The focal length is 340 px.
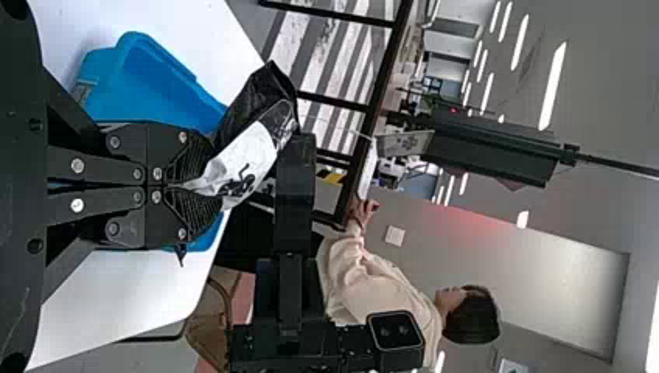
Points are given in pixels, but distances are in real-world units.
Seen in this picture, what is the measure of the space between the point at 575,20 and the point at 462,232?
3.960 m

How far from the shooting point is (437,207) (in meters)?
2.376

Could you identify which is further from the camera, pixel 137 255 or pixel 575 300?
pixel 575 300

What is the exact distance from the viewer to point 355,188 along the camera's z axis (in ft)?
4.481

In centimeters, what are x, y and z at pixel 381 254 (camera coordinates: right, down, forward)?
(35.8, 47.9, 233.5)

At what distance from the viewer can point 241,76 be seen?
2.270 ft

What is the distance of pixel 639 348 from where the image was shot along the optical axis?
6.346 ft

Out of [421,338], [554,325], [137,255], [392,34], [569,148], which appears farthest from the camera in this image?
[554,325]

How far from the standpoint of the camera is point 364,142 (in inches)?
54.22

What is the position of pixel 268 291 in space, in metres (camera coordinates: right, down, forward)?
(-0.048, 0.084, 0.264)

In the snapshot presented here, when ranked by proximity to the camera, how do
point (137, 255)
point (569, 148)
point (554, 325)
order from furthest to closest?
point (554, 325) > point (569, 148) > point (137, 255)

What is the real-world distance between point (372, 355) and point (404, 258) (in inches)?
81.90

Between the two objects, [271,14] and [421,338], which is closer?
[421,338]

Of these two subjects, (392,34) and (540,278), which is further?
(540,278)

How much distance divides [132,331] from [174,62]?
1.508 feet

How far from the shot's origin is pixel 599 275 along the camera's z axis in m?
2.052

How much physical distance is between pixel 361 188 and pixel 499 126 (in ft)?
3.153

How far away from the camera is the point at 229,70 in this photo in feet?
2.113

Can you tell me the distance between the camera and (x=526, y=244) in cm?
218.2

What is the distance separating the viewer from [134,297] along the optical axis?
0.555 m

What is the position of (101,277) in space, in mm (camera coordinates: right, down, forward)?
(-328, 133, 479)

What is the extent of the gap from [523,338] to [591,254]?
3.338ft

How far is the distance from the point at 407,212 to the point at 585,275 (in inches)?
44.96
